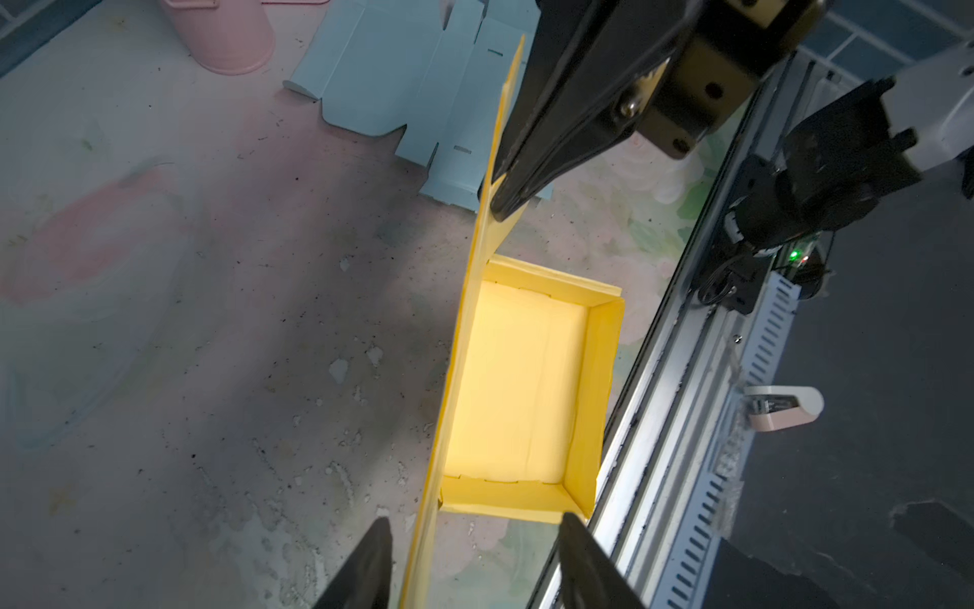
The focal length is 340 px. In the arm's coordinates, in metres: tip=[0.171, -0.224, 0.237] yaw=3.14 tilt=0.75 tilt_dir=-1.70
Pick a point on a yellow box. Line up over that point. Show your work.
Yellow box: pixel (535, 383)
Spot straight below the gripper: (445, 472)
Error right in the picture ~ 0.067 m
Error up in the picture ~ 0.058 m
Picture right, in the arm's axes = (cos(yaw), sin(yaw)) = (cos(3.14), sin(3.14)) = (-1.000, 0.002)
Picture up, in the arm's axes = (-sin(yaw), cos(yaw)) = (-0.002, -1.000)
Move = error right * picture right + error up * picture up = 0.067 * (-1.000, 0.002) + 0.058 * (-0.002, -1.000) = (-0.067, -0.058) m
Goal = tip + move = (0.171, -0.224) + (-0.067, -0.058) = (0.104, -0.282) m
Length of the move = sqrt((-0.067)**2 + (-0.058)**2) = 0.089 m
Already lined up (within 0.02 m)? 0.089 >= 0.02, so no
